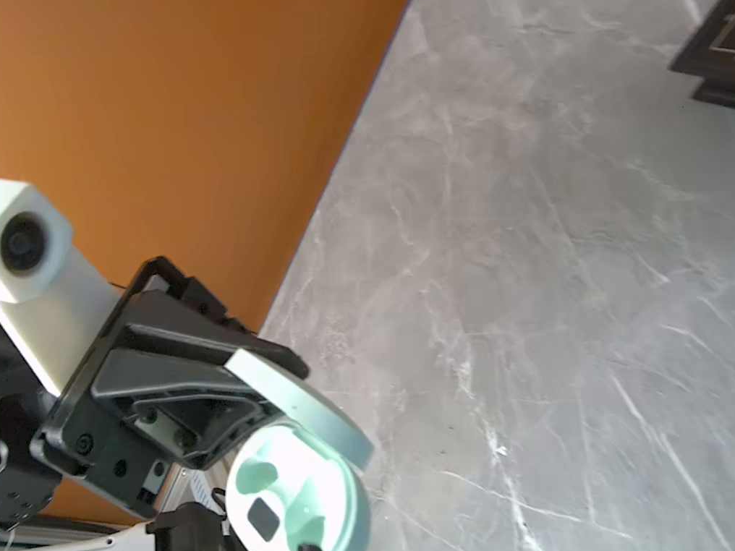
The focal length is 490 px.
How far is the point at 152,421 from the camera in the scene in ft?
0.605

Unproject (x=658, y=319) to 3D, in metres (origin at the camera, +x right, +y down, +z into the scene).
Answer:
(0.178, 0.027, 0.356)

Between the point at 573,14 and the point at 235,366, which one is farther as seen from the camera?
the point at 573,14

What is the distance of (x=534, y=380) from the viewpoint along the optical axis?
1.304 ft

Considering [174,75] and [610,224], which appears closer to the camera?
[610,224]

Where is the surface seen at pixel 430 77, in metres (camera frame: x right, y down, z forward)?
(0.066, -0.217, 0.605)

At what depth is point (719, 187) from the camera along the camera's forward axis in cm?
35.9

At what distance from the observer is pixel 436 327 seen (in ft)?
1.567

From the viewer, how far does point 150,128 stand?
59.6cm

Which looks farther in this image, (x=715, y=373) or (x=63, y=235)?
(x=715, y=373)

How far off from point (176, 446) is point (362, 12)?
67.0 cm

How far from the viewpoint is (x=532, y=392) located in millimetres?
395

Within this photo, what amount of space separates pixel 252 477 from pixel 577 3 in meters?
0.485

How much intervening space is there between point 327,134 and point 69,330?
59.5 cm

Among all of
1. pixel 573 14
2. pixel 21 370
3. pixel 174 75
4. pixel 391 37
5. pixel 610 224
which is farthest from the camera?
pixel 391 37

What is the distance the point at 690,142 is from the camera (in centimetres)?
38.0

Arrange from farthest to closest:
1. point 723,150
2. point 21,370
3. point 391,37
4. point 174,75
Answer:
point 391,37 > point 174,75 > point 723,150 > point 21,370

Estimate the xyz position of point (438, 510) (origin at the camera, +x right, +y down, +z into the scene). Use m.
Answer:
(0.054, 0.181, 0.414)

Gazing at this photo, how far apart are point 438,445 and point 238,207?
1.401 feet

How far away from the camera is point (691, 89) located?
391mm

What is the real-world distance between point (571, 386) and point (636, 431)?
0.153ft

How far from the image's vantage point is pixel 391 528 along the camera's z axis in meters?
0.439

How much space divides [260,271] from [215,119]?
0.731 feet
